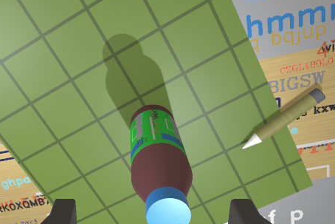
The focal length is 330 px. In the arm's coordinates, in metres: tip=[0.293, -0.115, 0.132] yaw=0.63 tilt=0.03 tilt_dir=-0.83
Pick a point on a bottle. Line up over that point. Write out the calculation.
Bottle: at (160, 168)
Spot straight below the gripper: (136, 76)
Gap right in the picture ≈ 0.014 m
Gap up in the picture ≈ -0.037 m
Picture right, in the arm's axes = (cos(yaw), sin(yaw)) = (cos(0.63), sin(0.63)) = (0.808, 0.589)
Picture up, in the arm's axes = (-sin(yaw), cos(yaw)) = (-0.589, 0.808)
Move = gap right × picture right + gap up × picture up = 0.014 × (0.808, 0.589) + (-0.037) × (-0.589, 0.808) = (0.033, -0.022) m
Goal = tip + move = (0.293, -0.115) + (0.033, -0.022) = (0.326, -0.137) m
Distance to move = √(0.033² + (-0.022)²) = 0.040 m
Lined up before the move (within 0.02 m)? 0.040 ≥ 0.02, so no
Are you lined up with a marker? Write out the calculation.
Marker: at (286, 117)
Spot straight below the gripper: (136, 76)
Gap right in the picture ≈ 0.156 m
Gap up in the picture ≈ -0.043 m
Picture right, in the arm's axes = (cos(yaw), sin(yaw)) = (cos(0.63), sin(0.63)) = (0.808, 0.589)
Picture up, in the arm's axes = (-sin(yaw), cos(yaw)) = (-0.589, 0.808)
Move = gap right × picture right + gap up × picture up = 0.156 × (0.808, 0.589) + (-0.043) × (-0.589, 0.808) = (0.151, 0.057) m
Goal = tip + move = (0.293, -0.115) + (0.151, 0.057) = (0.444, -0.058) m
Distance to move = √(0.151² + 0.057²) = 0.161 m
Lined up (within 0.02 m)? 0.161 ≥ 0.02, so no
